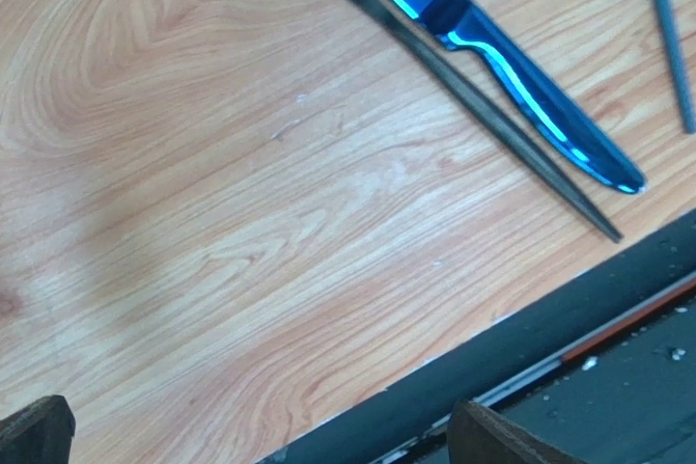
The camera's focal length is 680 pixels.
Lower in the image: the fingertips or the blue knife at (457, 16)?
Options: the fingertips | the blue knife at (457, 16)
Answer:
the fingertips
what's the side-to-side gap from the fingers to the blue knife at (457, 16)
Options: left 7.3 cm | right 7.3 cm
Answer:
right 7.3 cm
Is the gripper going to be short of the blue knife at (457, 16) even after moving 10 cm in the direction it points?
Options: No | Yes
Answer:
Yes
